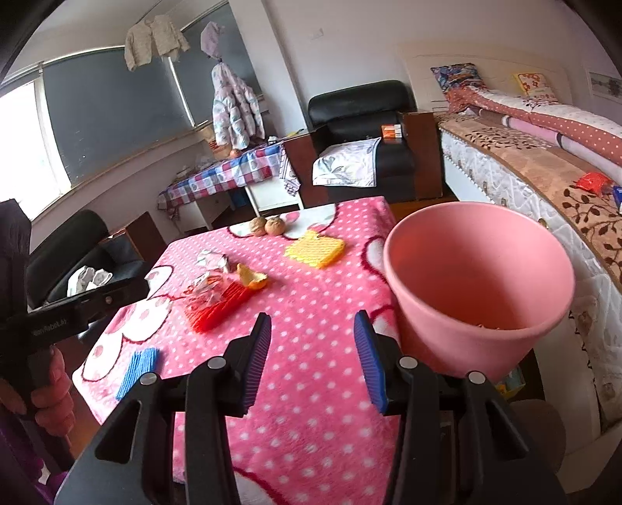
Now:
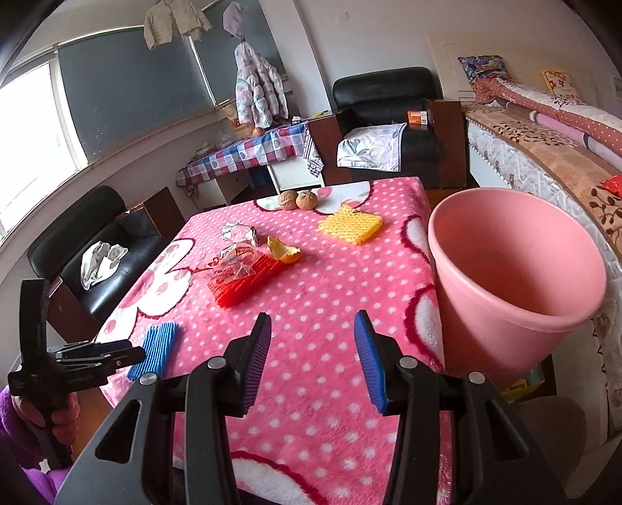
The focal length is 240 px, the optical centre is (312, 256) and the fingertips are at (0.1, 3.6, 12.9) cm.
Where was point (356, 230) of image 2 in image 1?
[319, 255]
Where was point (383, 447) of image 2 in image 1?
[340, 458]
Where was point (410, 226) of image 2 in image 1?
[370, 248]
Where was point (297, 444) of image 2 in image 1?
[264, 455]
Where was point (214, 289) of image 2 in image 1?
[189, 316]
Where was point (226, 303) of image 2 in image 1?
[201, 329]
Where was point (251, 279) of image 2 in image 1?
[222, 306]
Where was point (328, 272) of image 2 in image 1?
[292, 296]
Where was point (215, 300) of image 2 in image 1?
[191, 326]
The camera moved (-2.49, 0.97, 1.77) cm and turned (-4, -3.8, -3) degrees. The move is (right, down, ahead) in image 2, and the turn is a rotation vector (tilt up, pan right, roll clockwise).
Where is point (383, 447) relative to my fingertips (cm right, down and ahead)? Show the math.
In image 1: (340, 458)
Lens distortion: too large to triangulate
Depth by eye ≈ 11.0 cm
Right of the camera ≈ 4.5 cm
Down from the camera ≈ 12.1 cm
From the fingertips = (right, down, depth) - fingertips = (4.5, 12.1, 11.0) - (0.1, 3.6, 12.9) = (4.4, 8.5, -1.9) cm
If I closed now, would that point be between the fingertips? no
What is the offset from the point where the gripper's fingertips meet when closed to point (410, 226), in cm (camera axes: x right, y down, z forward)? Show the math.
In image 1: (370, 248)
Lens distortion: too large to triangulate
Depth by eye ≈ 27.3 cm
Right of the camera ≈ 11.9 cm
Down from the camera ≈ -3.6 cm
From the fingertips = (right, down, depth) - fingertips = (11.9, -3.6, 27.3) - (0.1, 3.6, 12.9) = (11.8, -7.2, 14.4) cm
If I closed now, would that point be between the fingertips? no
